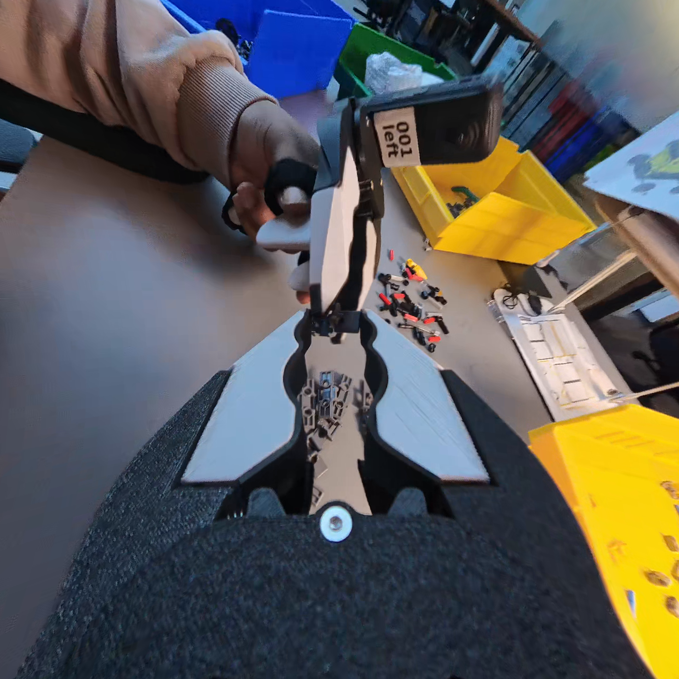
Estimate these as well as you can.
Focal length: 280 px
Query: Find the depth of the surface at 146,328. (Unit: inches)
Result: 7.7
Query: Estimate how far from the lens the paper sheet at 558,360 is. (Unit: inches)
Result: 15.0
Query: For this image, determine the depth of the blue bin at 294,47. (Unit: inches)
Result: 15.3
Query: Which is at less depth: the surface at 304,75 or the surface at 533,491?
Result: surface at 533,491
